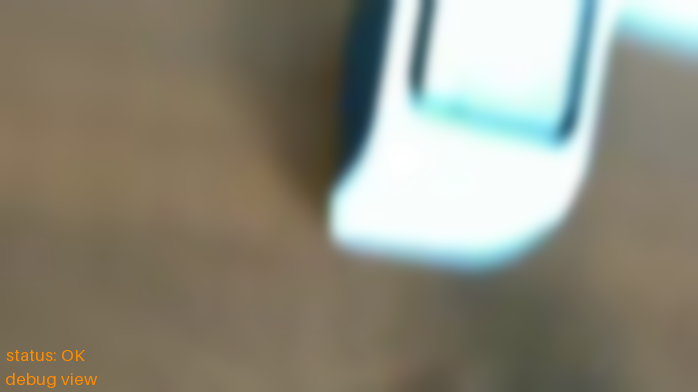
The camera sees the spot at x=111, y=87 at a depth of 13.3 inches.
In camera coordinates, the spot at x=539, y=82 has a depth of 13.0 inches.
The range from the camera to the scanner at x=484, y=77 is 12.7 inches.
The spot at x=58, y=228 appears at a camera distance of 12.3 inches.
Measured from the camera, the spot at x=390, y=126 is 12.1 inches away.
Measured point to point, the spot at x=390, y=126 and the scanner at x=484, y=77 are 1.7 inches apart.
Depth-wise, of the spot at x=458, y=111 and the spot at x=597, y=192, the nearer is the spot at x=458, y=111.
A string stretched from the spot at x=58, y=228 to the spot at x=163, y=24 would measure 3.9 inches.
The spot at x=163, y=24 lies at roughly 13.9 inches from the camera.
